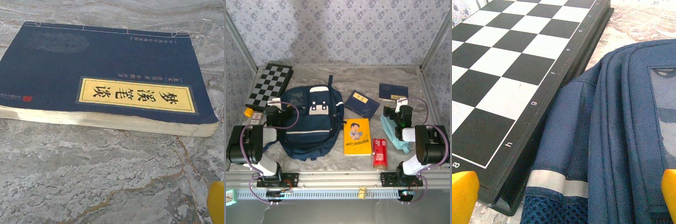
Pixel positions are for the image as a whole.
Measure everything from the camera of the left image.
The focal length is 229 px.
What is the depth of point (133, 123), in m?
0.176
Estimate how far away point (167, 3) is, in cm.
31.0
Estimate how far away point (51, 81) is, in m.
0.196
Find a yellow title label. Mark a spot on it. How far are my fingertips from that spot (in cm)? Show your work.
Where the fingertips would meet: at (96, 195), depth ≈ 9.3 cm
Yellow title label: at (98, 82), depth ≈ 19.7 cm
Ahead = object depth − fingertip depth = 19.7 − 9.3 = 10.4 cm
Right of the fingertips ≈ 0.4 cm
Down from the fingertips ≈ -5.8 cm
Distance = √(ahead² + right² + down²) = √(10.4² + 0.4² + (-5.8)²) = 11.9 cm
